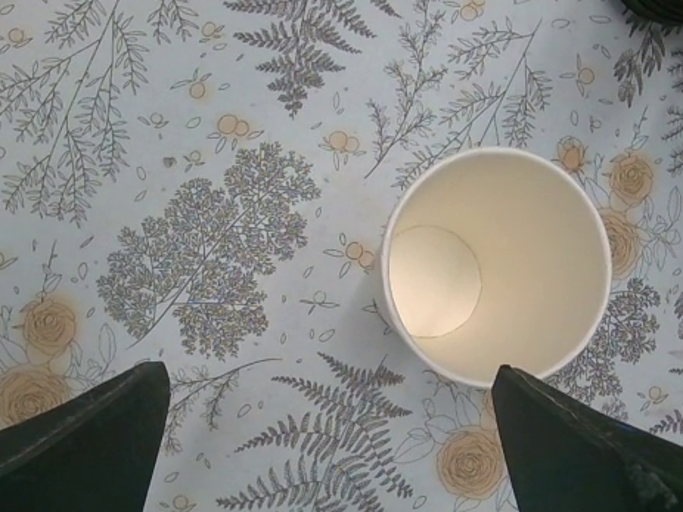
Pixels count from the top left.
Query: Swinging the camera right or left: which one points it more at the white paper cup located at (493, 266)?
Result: right
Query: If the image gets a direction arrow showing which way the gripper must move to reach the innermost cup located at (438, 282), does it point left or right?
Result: right
